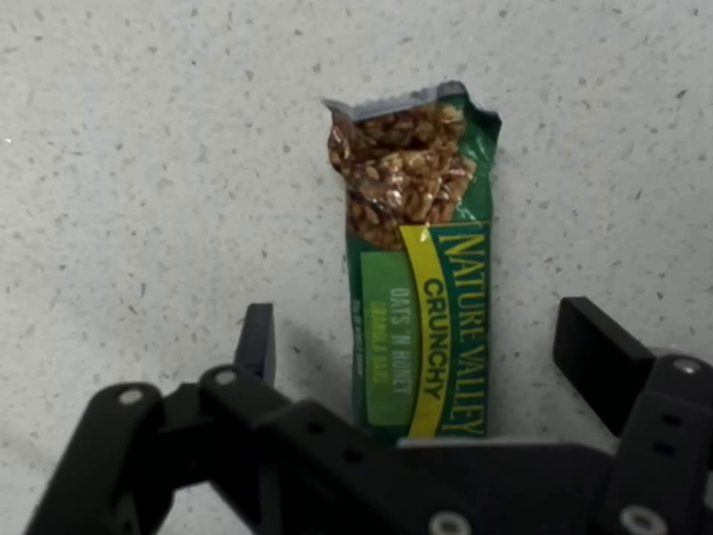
What's the range from the camera to the spot at pixel <229, 391> (cm)? 10.9 cm.
Estimate depth: the speckled white countertop near <58, 186>. In cm, please. 17.7 cm.
How far does the spot at pixel <556, 504> lie from the point of view of this shot (cm)? 8.7 cm.
Let me check the distance from the speckled white countertop near <58, 186> to the spot at pixel <535, 460>. In cm, please. 16.6 cm.
Please identify which of the spot at pixel <680, 435> and the spot at pixel <62, 161> is nearest the camera. The spot at pixel <680, 435>.
What is the distance between the camera and the spot at pixel <469, 458> (cm)? 9.6 cm.
What distance is the spot at pixel <535, 460> from the camera at (cm)? 9.6 cm.
Depth reading at the spot at pixel <128, 510> (cm)? 8.2 cm.
